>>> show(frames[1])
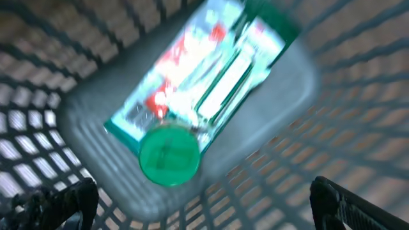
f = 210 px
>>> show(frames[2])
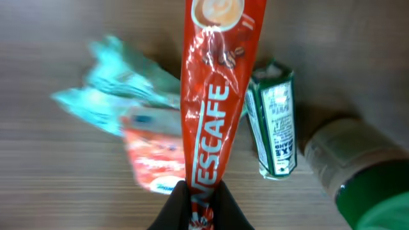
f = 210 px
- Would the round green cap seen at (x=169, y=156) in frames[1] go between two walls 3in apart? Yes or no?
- Yes
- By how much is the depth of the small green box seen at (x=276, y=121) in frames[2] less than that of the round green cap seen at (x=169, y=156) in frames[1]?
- 2.3in
